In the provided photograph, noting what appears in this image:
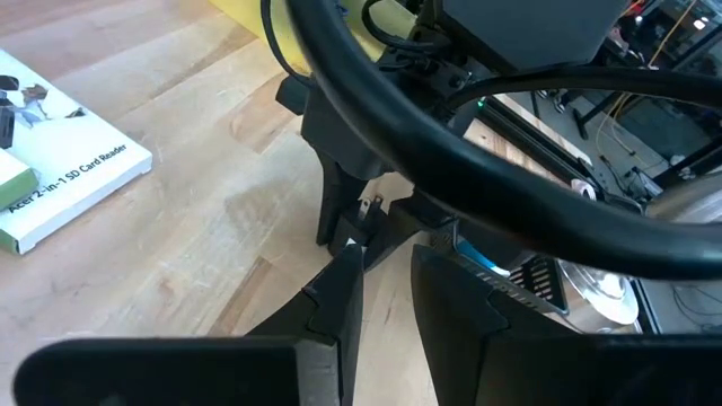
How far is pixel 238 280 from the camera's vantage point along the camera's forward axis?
22.3cm

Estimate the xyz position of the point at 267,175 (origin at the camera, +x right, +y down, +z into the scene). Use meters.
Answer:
(-0.071, -0.020, 0.286)

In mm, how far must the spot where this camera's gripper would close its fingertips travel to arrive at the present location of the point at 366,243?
138

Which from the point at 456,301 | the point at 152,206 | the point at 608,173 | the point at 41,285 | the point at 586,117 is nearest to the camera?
the point at 456,301

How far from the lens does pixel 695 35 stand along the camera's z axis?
10.539ft

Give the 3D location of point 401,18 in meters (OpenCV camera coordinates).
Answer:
(0.056, -0.243, 0.489)

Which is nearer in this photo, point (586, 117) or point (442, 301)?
point (442, 301)

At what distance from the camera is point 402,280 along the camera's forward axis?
29.1cm

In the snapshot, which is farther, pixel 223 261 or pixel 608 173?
pixel 608 173

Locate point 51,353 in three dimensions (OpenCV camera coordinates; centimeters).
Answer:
(-3.0, 1.5, 3.5)

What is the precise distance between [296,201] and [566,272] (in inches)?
11.04

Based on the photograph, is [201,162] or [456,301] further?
[201,162]

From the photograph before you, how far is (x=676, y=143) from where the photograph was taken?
3561 millimetres

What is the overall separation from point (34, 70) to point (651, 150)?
4678mm

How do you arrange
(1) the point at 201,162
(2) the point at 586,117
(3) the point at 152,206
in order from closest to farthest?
1. (3) the point at 152,206
2. (1) the point at 201,162
3. (2) the point at 586,117

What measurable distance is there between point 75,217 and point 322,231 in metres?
0.14

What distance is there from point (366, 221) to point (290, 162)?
0.316ft

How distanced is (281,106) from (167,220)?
164 mm

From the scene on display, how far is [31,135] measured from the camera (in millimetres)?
196

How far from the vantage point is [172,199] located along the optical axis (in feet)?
0.77

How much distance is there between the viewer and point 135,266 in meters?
0.20

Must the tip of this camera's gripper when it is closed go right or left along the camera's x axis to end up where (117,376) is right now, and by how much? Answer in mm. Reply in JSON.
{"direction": "left", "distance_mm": 34}

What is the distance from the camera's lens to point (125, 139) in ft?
0.73

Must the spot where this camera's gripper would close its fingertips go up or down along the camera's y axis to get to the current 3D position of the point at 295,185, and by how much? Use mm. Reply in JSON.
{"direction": "up", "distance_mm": 30}

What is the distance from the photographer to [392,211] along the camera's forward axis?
215mm

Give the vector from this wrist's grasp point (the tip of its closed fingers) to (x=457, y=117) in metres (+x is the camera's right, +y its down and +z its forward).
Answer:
(0.041, -0.062, 0.085)

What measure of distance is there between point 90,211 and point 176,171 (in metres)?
0.06
